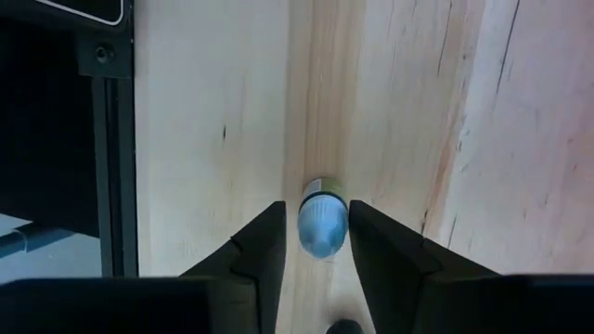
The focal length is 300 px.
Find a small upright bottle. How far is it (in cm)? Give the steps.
Position in the image: (322, 225)
Endpoints: (298, 218), (347, 218)
Apparent size = 347 - 298 = 49 px
True size ≈ 1.7 cm
Depth = focal length × true size / apparent size = 300 × 1.7 / 49 = 10.4 cm
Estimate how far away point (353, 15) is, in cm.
11.8
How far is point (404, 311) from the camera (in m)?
0.067
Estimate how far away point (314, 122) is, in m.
0.128
